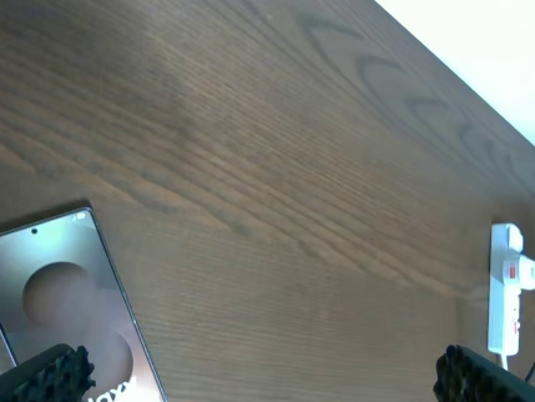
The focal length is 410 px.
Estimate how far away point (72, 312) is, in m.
0.274
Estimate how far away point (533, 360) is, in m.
0.747
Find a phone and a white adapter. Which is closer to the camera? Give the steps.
Phone: at (43, 266), depth ≈ 26.6 cm
White adapter: at (514, 269), depth ≈ 61.9 cm
Comparison: 26.6 < 61.9
Closer to the camera: phone
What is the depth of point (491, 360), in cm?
64.5
